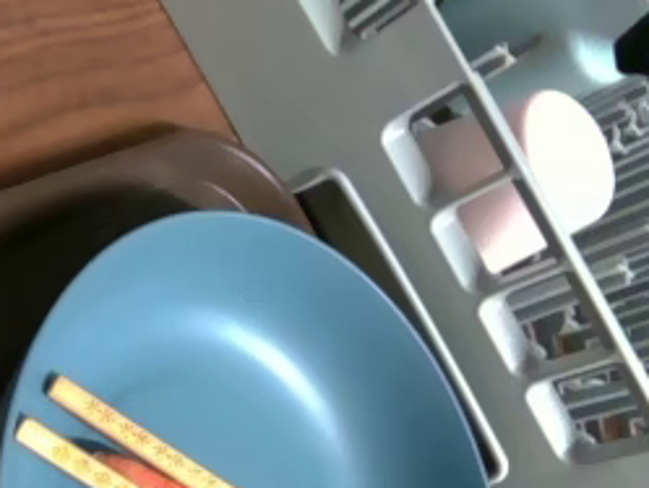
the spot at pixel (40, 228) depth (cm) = 27
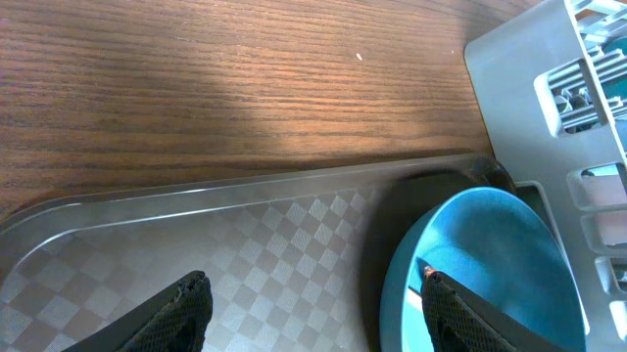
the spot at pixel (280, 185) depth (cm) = 22
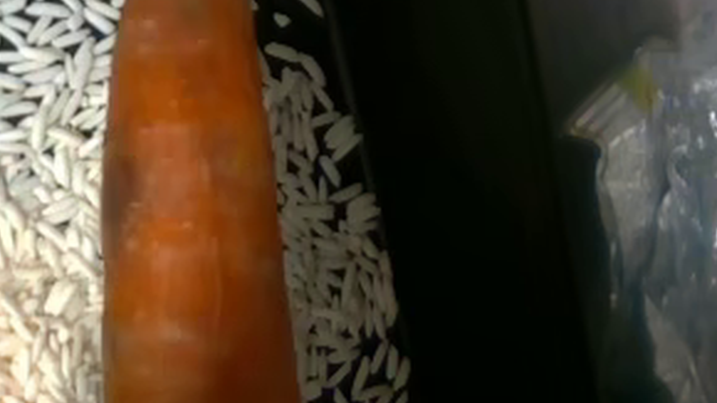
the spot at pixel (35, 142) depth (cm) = 13
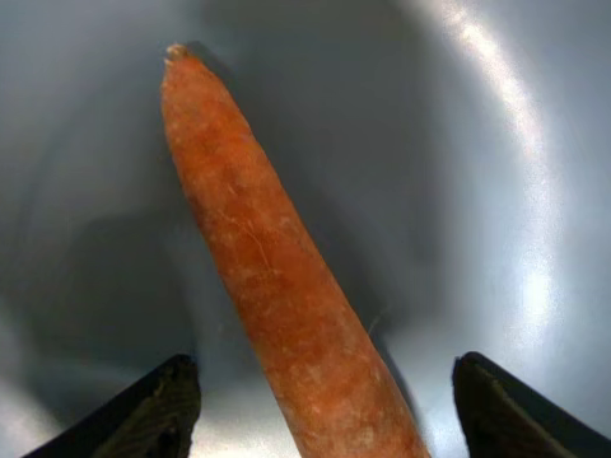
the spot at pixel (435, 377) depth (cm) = 11
